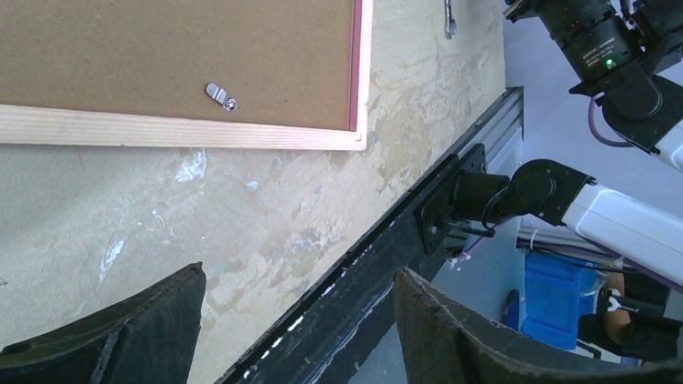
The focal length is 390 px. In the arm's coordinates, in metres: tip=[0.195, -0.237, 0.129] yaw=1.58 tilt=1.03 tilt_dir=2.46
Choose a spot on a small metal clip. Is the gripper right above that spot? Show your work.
Small metal clip: pixel (216, 92)
Where the gripper would land: (160, 233)
Offset right in the image ≈ 0.031 m
Offset up in the image ≈ 0.082 m
Image right, in the arm's axes = (cos(yaw), sin(yaw)) = (cos(1.58), sin(1.58)) = (-0.009, 1.000)
Image up, in the arm's axes = (-sin(yaw), cos(yaw)) = (-1.000, -0.009)
Move = offset right × image right + offset up × image up = 0.031 × (-0.009, 1.000) + 0.082 × (-1.000, -0.009) = (-0.082, 0.030) m
Goal = tip + move = (0.195, -0.237) + (-0.082, 0.030) = (0.113, -0.207) m
Distance to move = √((-0.082)² + 0.030²) = 0.087 m
Lined up (within 0.02 m)? 0.087 ≥ 0.02, so no
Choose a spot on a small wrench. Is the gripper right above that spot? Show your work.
Small wrench: pixel (449, 28)
Where the gripper would land: (160, 233)
Offset right in the image ≈ 0.353 m
Offset up in the image ≈ 0.198 m
Image right, in the arm's axes = (cos(yaw), sin(yaw)) = (cos(1.58), sin(1.58)) = (-0.009, 1.000)
Image up, in the arm's axes = (-sin(yaw), cos(yaw)) = (-1.000, -0.009)
Move = offset right × image right + offset up × image up = 0.353 × (-0.009, 1.000) + 0.198 × (-1.000, -0.009) = (-0.201, 0.351) m
Goal = tip + move = (0.195, -0.237) + (-0.201, 0.351) = (-0.006, 0.114) m
Distance to move = √((-0.201)² + 0.351²) = 0.404 m
Lined up (within 0.02 m)? 0.404 ≥ 0.02, so no
